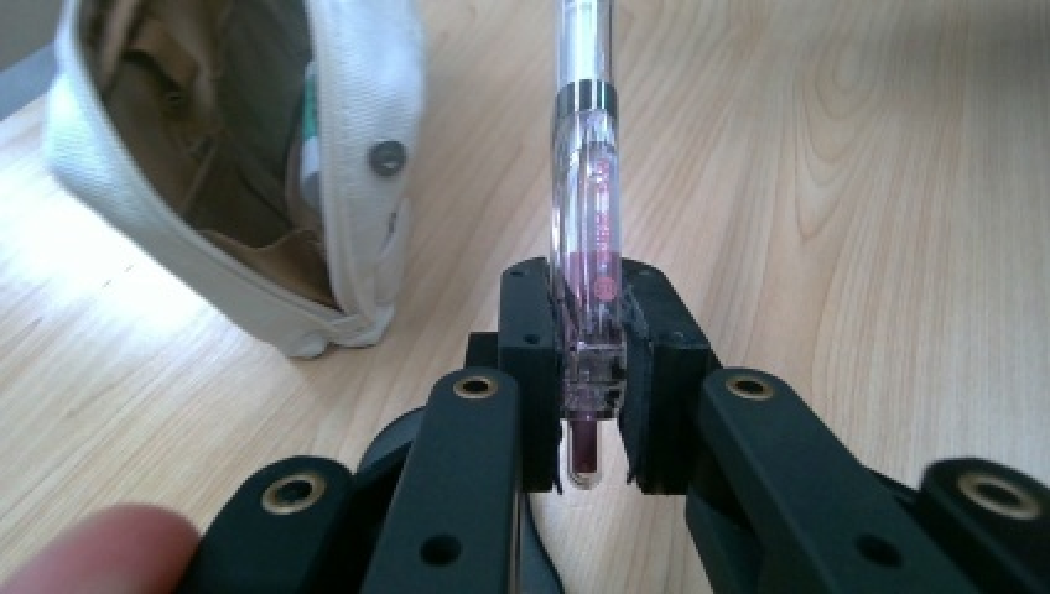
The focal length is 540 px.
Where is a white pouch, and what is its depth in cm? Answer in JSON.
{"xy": [172, 137], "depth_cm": 17.5}
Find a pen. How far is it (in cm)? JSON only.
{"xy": [585, 221], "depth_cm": 9.8}
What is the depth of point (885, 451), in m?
0.151
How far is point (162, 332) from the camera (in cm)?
21.6
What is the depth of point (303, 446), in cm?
17.7
